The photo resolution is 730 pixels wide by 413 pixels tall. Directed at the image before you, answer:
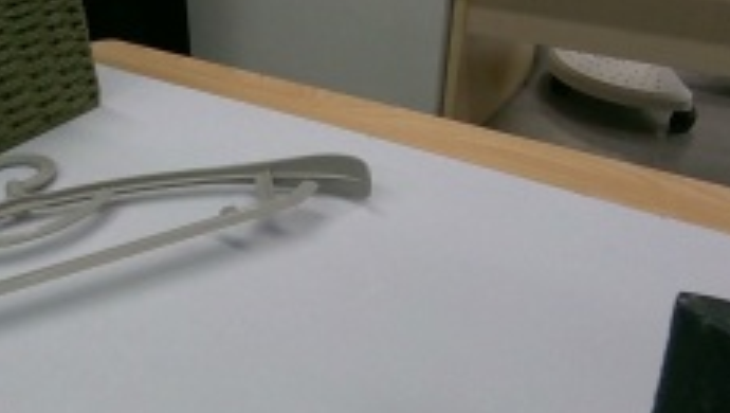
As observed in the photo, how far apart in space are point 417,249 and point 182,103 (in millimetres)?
268

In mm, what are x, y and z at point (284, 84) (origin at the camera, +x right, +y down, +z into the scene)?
(-73, -107, 619)

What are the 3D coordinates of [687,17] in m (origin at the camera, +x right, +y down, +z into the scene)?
(0.568, -0.334, 1.380)

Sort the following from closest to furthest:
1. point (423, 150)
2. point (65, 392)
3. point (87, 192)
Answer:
point (65, 392) < point (87, 192) < point (423, 150)

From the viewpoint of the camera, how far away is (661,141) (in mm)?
1808

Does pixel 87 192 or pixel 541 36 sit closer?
pixel 87 192

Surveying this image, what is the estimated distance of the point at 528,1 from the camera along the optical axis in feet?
4.88

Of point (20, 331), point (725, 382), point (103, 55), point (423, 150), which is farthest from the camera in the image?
point (103, 55)

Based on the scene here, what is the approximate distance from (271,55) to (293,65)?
64 mm

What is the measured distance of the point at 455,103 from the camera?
1.66m

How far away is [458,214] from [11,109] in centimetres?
33.4

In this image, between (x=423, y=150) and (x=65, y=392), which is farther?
(x=423, y=150)

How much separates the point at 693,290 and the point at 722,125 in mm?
1669

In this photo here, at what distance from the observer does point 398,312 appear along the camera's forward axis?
35.8 cm

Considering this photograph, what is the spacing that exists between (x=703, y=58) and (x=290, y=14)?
85.8 centimetres

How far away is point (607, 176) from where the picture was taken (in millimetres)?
498

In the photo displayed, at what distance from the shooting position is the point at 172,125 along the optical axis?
533 mm

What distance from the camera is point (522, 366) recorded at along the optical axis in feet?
1.08

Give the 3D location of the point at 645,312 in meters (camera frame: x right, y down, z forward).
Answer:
(0.139, 0.054, 0.367)

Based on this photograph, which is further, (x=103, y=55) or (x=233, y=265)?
(x=103, y=55)

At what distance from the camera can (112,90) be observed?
59.3 centimetres

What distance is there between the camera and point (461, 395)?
313 mm

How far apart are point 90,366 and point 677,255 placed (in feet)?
1.05
